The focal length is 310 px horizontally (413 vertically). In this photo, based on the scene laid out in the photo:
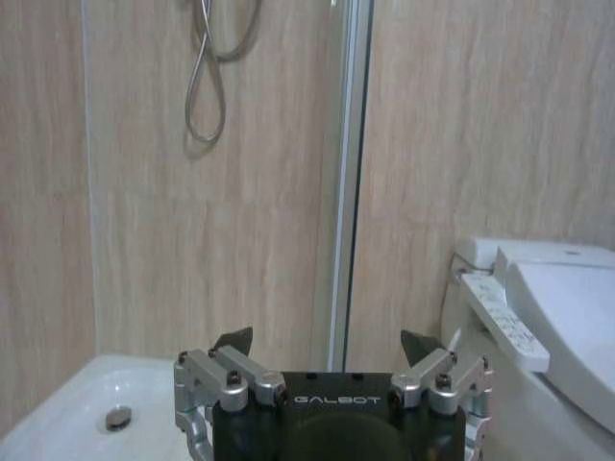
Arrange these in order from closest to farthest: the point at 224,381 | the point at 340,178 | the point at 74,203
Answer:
the point at 224,381
the point at 340,178
the point at 74,203

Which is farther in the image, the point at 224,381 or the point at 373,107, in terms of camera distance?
the point at 373,107

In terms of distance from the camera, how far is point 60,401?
935mm

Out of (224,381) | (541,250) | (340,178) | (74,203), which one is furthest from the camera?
(74,203)

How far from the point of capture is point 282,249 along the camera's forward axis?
105.8 cm

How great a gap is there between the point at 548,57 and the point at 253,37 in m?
0.948

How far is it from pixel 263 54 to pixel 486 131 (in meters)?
0.750

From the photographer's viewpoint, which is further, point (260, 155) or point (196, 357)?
point (260, 155)

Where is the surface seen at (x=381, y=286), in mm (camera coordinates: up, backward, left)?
(-140, -1086, -236)

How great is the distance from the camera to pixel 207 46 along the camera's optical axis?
98.1 centimetres

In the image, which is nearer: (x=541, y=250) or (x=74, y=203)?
(x=541, y=250)

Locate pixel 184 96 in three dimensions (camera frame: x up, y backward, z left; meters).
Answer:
(0.323, -0.995, 0.411)

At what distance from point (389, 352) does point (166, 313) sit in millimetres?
779

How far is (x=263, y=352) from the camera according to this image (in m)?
1.095

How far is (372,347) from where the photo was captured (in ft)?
3.639

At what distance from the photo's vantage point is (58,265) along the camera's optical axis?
0.919 metres

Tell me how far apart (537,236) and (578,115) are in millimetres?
321

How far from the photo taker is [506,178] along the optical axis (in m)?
1.058

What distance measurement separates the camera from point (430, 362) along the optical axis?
0.154 metres

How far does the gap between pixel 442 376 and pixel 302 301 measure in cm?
94.6

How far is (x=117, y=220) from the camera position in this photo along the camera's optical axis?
1.025 meters

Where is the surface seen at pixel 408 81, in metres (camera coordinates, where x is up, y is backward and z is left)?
(0.366, -1.016, -0.308)

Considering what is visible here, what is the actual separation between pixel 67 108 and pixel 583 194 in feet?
5.452
